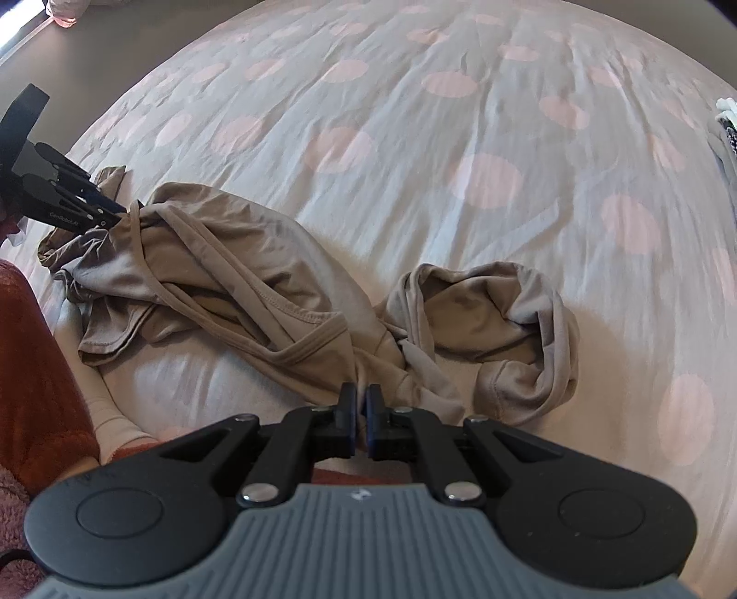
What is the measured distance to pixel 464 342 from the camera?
198 mm

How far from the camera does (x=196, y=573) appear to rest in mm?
34

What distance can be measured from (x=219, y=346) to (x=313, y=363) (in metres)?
0.12

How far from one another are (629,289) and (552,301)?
4.45 inches

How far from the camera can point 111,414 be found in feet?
0.80

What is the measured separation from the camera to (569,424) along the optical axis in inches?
7.37

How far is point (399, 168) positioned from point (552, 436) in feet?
0.84

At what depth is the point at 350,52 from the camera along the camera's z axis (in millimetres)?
429

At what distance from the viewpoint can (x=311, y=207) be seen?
11.64 inches

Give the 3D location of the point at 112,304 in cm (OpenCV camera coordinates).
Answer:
(-25.2, -0.5, 27.8)

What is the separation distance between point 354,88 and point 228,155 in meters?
0.18

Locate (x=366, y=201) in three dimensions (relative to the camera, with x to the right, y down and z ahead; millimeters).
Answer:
(3, -94, 289)

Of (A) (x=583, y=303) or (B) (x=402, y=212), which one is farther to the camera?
(B) (x=402, y=212)

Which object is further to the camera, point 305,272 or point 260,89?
point 260,89

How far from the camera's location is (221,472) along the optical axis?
6.2 centimetres

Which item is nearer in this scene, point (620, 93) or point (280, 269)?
point (280, 269)

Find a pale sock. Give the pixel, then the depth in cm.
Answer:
(115,424), 23.4 cm

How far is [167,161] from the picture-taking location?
14.88 inches
